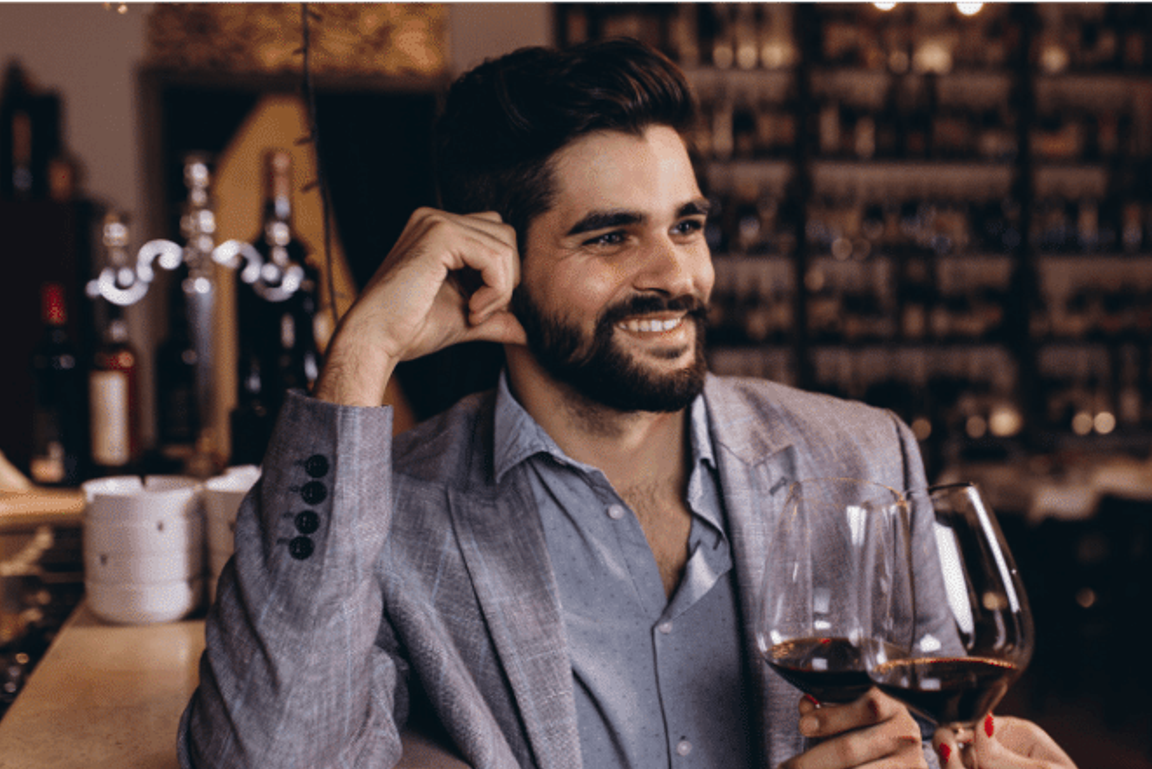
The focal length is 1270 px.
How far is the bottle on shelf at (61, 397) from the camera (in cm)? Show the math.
Edge pixels: (59, 284), (51, 487)
Physical size ≈ 35.8 cm
Size in pixels = √((59 − 51)² + (487 − 284)²) = 203 px
Depth = focal length × physical size ÷ size in pixels = 1270 × 35.8 ÷ 203 = 224.0 cm
